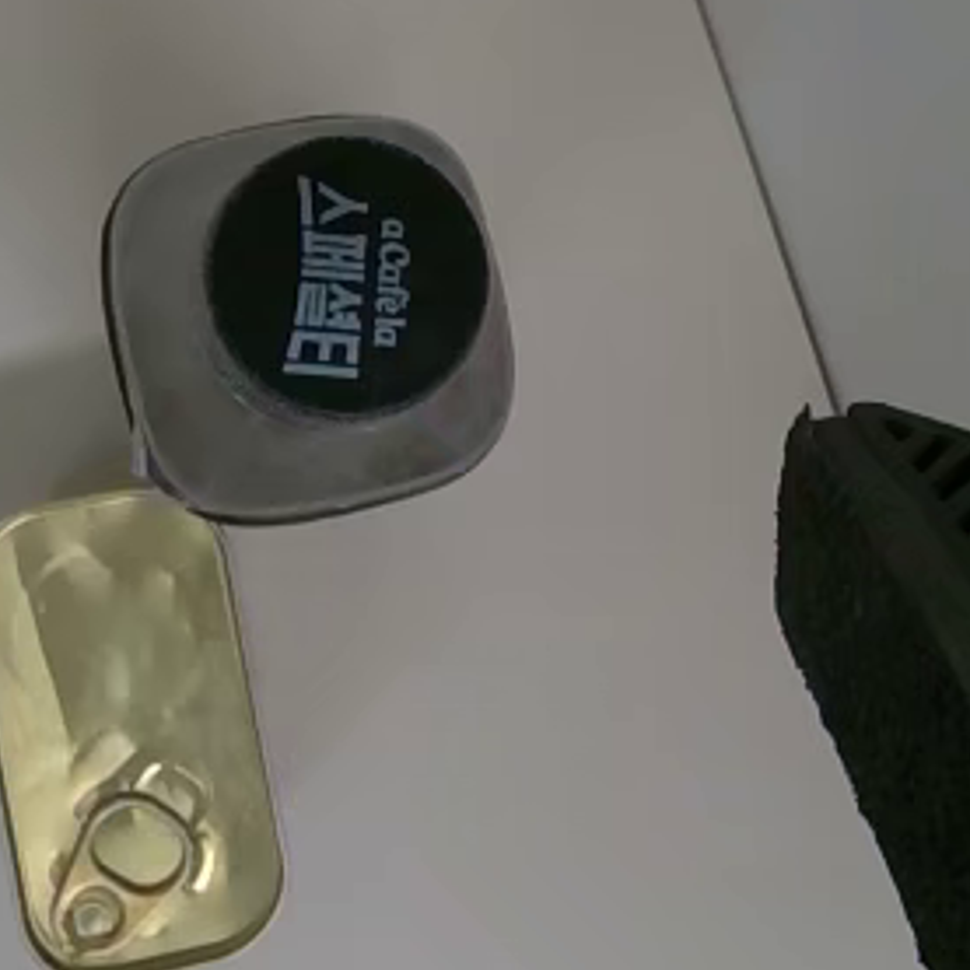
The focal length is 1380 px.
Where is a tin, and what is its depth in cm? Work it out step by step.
Position in the image: (127, 730)
Endpoints: (80, 500), (168, 968)
Apparent size = sqrt((168 - 80)^2 + (968 - 500)^2) = 476 px
Real size: about 10.0 cm
Distance from the camera = focal length * real size / apparent size = 1380 * 10.0 / 476 = 29.0 cm
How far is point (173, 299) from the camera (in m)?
0.21
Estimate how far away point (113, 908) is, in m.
0.29
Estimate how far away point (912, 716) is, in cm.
8.8
